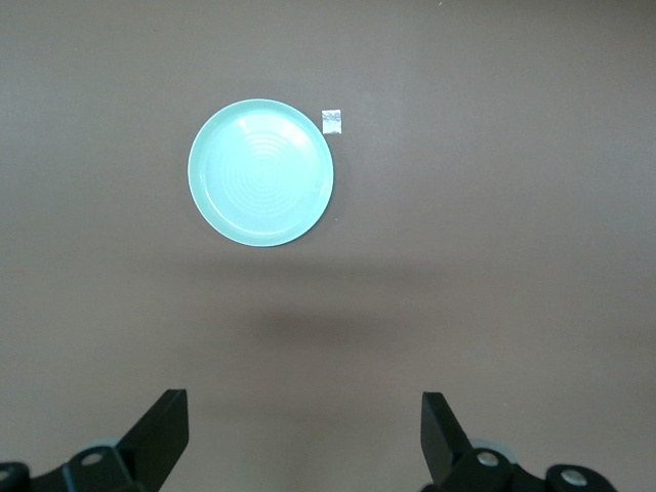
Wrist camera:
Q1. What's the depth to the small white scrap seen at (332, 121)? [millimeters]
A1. 507 millimeters.

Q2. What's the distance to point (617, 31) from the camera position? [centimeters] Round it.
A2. 49 centimeters.

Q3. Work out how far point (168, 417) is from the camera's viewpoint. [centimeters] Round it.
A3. 13 centimeters.

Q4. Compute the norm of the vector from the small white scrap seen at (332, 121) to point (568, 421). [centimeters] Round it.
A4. 55 centimeters.

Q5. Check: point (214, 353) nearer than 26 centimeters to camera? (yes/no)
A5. No.

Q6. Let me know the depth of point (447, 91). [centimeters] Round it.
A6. 50 centimeters.

